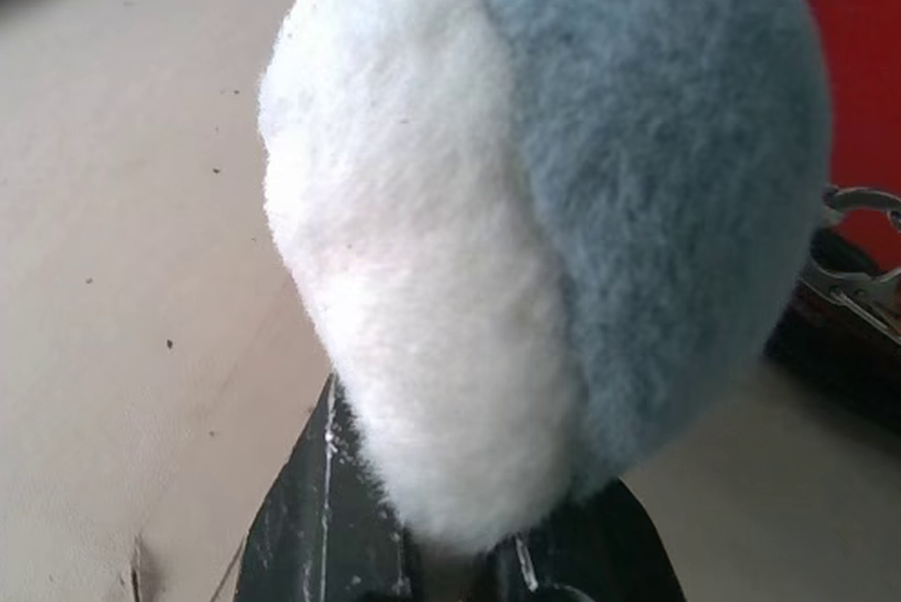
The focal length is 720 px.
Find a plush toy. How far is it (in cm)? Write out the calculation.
Location: (556, 200)
Endpoints: (296, 284), (824, 67)
Apparent span = sqrt((824 - 296)**2 + (284 - 67)**2) = 571 px
Actual span ~ 4.7 cm
Depth = focal length * actual span / apparent span = 720 * 4.7 / 571 = 5.9 cm
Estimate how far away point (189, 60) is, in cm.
18.3
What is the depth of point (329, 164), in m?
0.059
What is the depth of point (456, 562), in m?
0.064
